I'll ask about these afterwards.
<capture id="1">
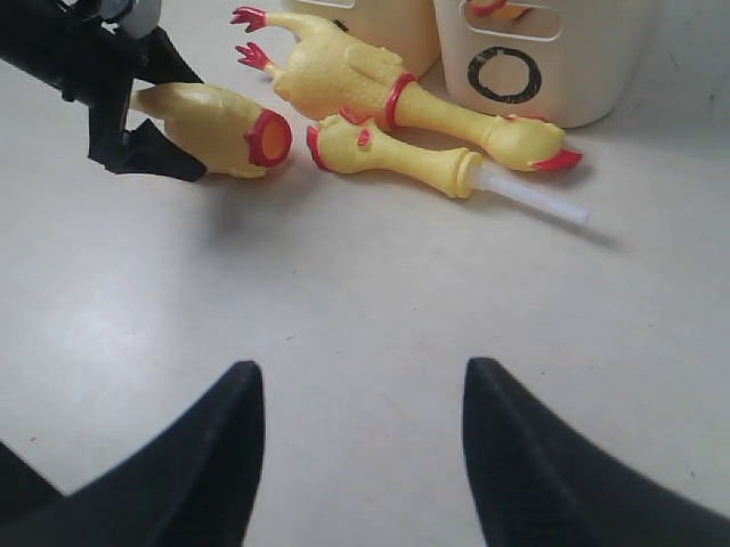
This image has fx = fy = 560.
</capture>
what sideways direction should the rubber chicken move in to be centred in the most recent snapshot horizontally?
right

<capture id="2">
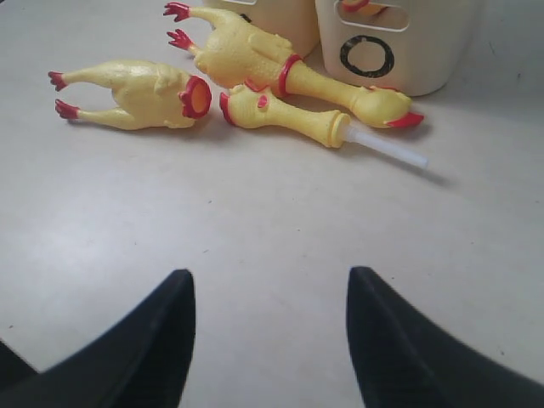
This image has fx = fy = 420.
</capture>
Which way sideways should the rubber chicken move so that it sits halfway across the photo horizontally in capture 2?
right

